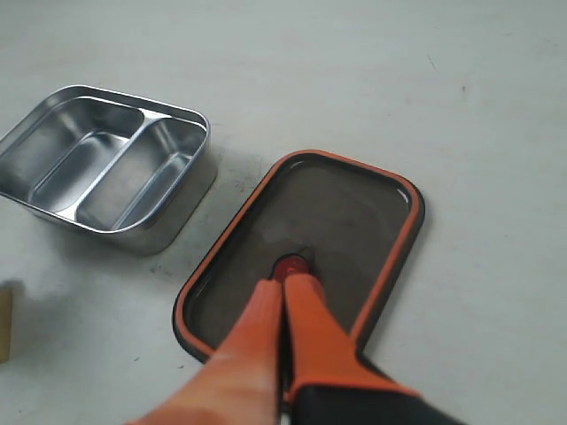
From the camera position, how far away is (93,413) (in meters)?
0.333

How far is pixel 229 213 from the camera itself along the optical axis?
426 mm

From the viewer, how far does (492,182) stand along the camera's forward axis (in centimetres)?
39.5

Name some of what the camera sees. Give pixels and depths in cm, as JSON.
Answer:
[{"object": "dark lid", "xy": [342, 227], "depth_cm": 39.2}, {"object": "steel lunch box", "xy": [114, 166], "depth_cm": 42.7}]

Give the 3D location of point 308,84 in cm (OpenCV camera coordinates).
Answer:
(3.2, -13.1, 52.4)

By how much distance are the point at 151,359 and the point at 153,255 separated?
0.098 meters

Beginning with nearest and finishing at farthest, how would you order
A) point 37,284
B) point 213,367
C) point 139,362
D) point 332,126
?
point 213,367 < point 139,362 < point 37,284 < point 332,126

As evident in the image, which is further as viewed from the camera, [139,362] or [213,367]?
[139,362]

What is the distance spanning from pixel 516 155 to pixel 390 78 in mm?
165

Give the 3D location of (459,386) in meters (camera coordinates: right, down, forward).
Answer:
(0.121, 0.132, 0.301)

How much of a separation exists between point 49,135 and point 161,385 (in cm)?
31.4

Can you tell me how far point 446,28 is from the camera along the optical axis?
544 millimetres

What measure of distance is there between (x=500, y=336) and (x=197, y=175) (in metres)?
0.281

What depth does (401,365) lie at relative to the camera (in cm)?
31.5

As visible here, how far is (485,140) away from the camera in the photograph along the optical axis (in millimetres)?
426

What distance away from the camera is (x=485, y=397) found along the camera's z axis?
0.294m

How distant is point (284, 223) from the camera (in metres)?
0.405

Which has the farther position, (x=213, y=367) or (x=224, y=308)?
(x=224, y=308)
